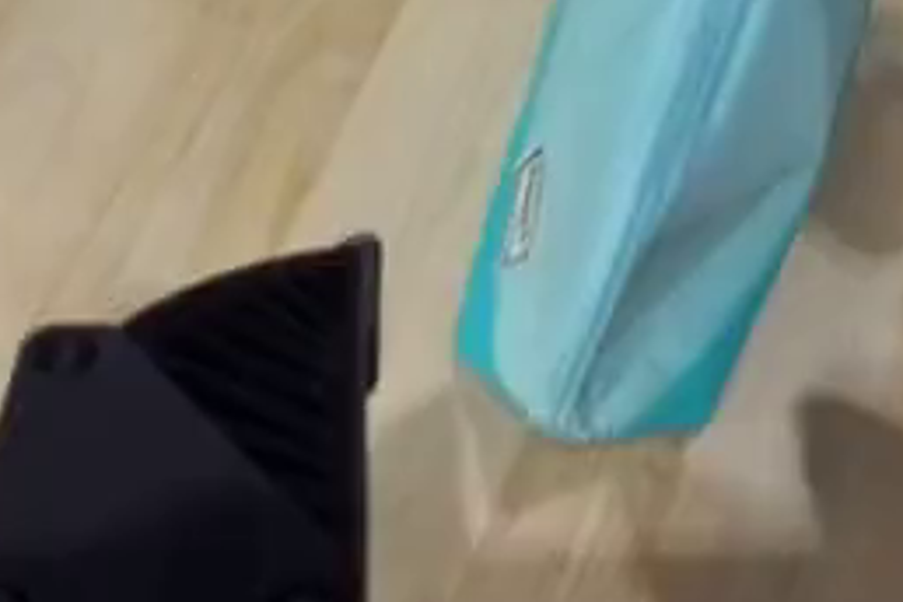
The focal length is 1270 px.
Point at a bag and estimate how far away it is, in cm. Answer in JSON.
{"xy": [712, 12], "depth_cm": 32.0}
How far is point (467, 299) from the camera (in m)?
0.374
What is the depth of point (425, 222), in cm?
40.2
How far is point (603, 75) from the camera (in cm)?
33.6
